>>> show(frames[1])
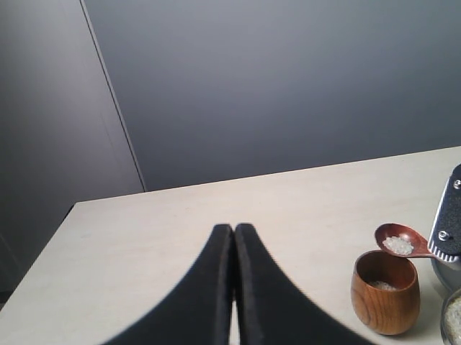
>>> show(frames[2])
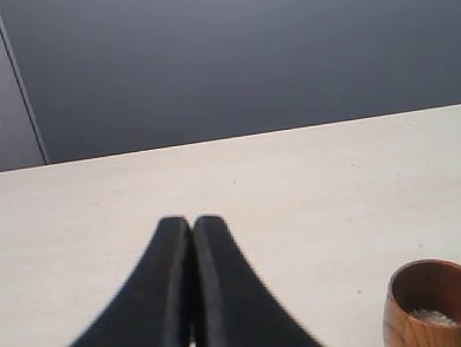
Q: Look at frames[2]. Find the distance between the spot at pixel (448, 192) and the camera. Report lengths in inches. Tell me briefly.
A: 25.7 in, roughly.
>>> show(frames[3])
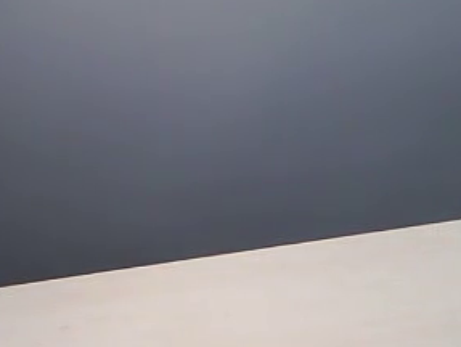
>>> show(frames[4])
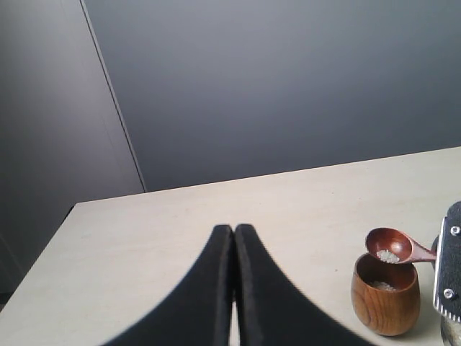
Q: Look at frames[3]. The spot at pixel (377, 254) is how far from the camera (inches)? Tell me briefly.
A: 30.4 in.
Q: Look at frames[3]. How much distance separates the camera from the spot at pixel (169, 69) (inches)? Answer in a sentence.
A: It's roughly 39.9 in from the lens.
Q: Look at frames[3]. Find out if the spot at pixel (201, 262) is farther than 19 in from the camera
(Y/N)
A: Y.
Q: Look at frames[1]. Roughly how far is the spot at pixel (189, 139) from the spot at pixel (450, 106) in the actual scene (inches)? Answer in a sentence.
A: My estimate is 29.6 in.
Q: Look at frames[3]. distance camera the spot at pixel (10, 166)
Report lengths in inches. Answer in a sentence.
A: It's 41.8 in away.
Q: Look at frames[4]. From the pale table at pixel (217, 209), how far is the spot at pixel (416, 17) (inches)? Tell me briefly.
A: Roughly 27.5 in.
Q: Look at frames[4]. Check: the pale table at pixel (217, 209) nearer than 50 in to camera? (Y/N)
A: Y.
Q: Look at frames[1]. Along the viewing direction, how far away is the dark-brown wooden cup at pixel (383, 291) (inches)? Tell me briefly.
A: 15.0 in, roughly.
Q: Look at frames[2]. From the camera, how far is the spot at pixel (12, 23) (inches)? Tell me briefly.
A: Close to 38.8 in.
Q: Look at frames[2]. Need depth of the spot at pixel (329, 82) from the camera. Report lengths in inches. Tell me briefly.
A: Around 42.4 in.
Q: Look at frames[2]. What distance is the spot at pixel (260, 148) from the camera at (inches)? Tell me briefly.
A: 30.8 in, roughly.
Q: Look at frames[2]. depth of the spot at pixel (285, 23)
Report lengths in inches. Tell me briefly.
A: Estimated at 39.7 in.
